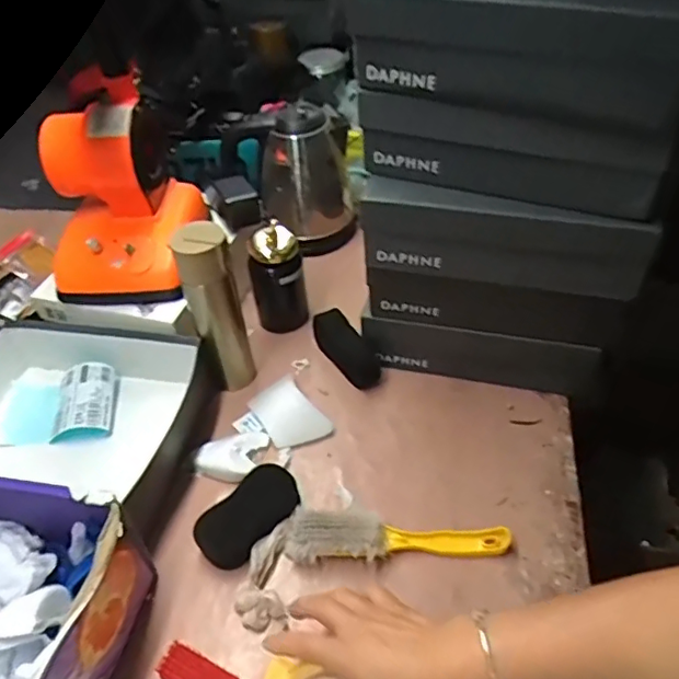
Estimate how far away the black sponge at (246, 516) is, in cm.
69.0
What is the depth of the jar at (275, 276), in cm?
86.3
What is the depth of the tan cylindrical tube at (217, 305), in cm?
77.4
